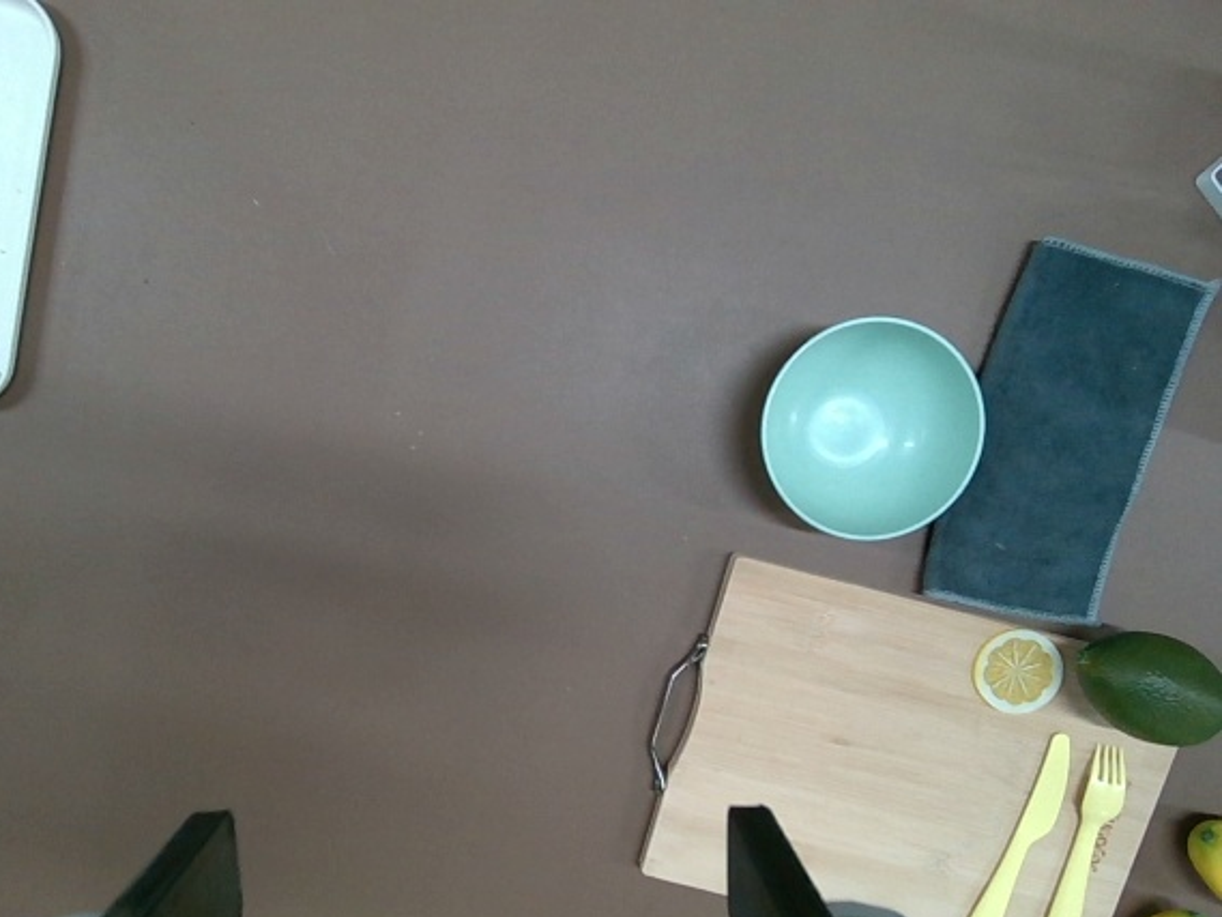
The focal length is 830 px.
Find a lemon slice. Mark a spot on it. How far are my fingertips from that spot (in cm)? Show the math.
Where the fingertips would meet: pixel (484, 821), depth ≈ 16.4 cm
Lemon slice: pixel (1019, 666), depth ≈ 55.2 cm
Forward = object depth − fingertip depth = 55.2 − 16.4 = 38.8 cm
Right of the fingertips ≈ 33.2 cm
Down from the fingertips ≈ 3.9 cm
Total distance = √(forward² + right² + down²) = √(38.8² + 33.2² + 3.9²) = 51.2 cm
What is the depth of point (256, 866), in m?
0.601
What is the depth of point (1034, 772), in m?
0.565
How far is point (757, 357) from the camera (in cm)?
54.2
